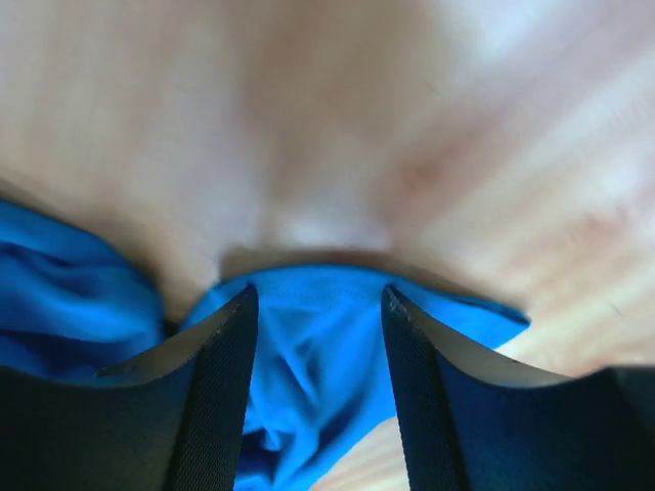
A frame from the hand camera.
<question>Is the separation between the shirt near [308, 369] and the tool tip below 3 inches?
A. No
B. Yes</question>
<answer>B</answer>
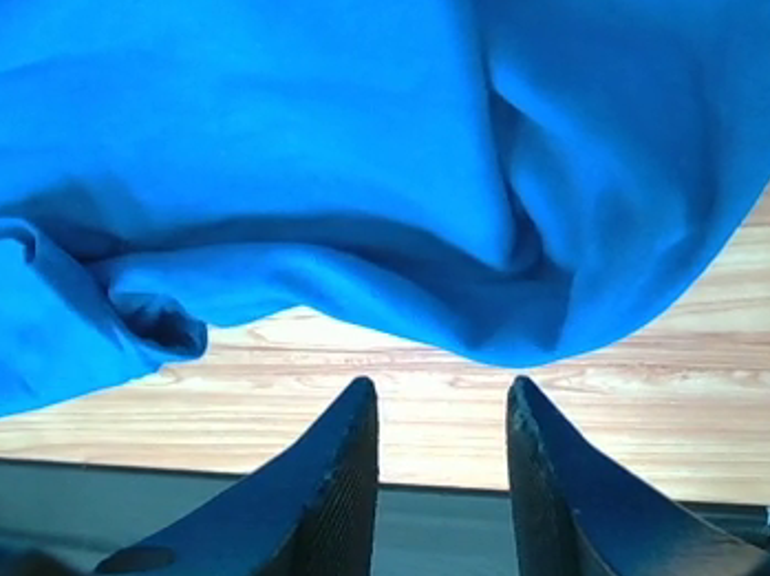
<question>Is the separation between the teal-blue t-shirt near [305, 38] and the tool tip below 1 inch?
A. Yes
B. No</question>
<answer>B</answer>
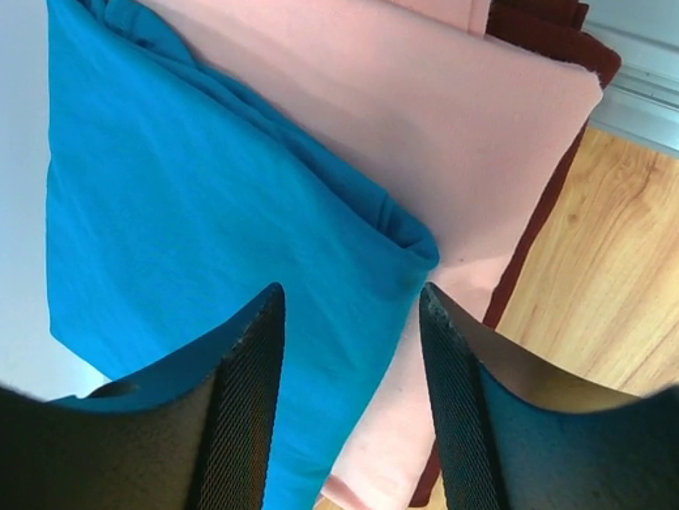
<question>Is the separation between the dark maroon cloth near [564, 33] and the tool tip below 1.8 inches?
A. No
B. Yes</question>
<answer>A</answer>
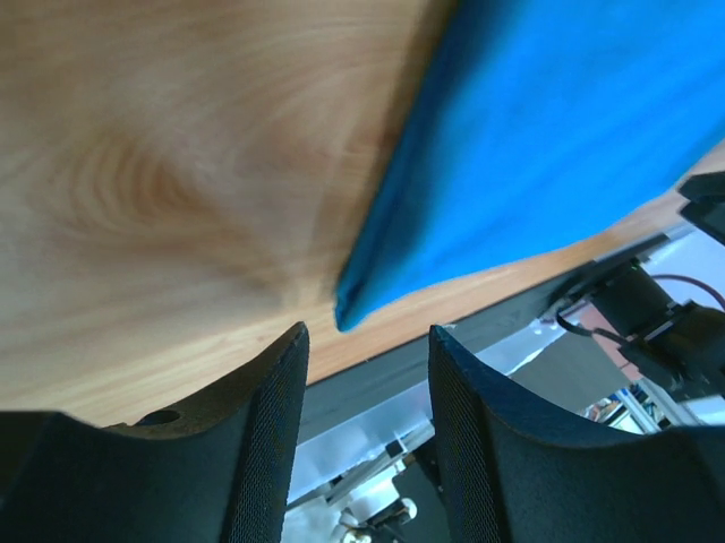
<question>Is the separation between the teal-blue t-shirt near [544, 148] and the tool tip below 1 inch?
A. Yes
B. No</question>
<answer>B</answer>
